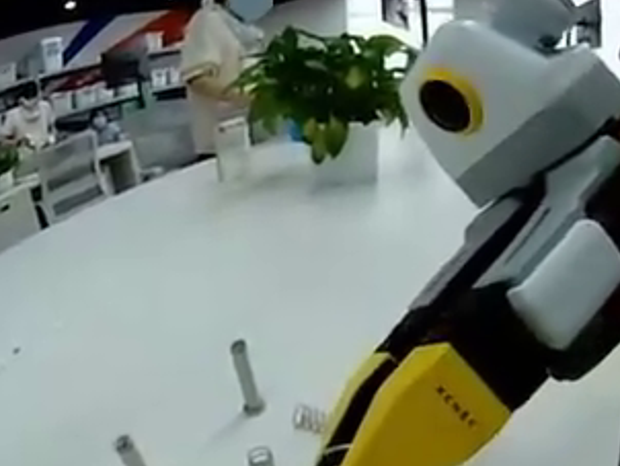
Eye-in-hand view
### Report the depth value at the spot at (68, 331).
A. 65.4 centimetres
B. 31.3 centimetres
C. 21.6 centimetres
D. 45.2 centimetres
D

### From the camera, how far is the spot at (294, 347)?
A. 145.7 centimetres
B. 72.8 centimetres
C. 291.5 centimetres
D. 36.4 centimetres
D

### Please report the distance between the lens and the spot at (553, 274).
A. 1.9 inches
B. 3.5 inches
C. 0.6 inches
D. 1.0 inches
B

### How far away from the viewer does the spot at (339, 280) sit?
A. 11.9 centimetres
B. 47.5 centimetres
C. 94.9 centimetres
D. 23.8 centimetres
B

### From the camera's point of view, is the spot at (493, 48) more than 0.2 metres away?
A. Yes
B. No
B

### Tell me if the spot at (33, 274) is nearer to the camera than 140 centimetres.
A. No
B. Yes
B

